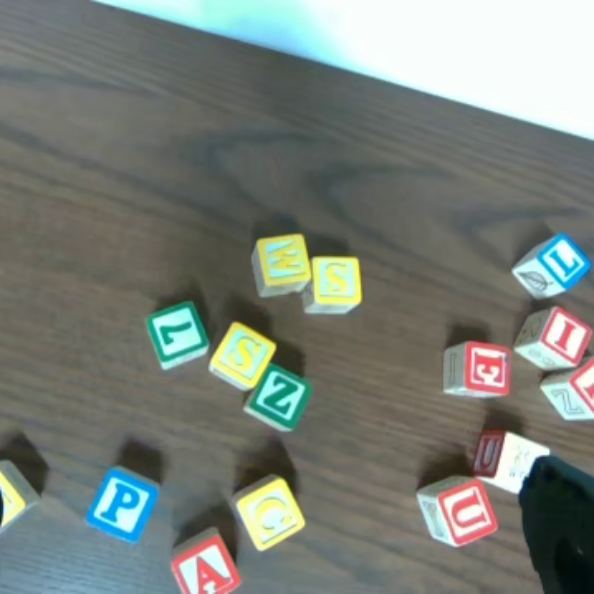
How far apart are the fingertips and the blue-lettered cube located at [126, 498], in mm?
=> 218 millimetres
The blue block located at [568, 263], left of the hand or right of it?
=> right
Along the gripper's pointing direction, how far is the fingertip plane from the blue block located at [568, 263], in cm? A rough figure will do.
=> 26 centimetres
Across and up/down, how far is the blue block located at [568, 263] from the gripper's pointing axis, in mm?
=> 210 millimetres to the right, 66 millimetres down
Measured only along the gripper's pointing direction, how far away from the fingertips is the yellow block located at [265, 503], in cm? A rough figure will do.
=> 15 centimetres
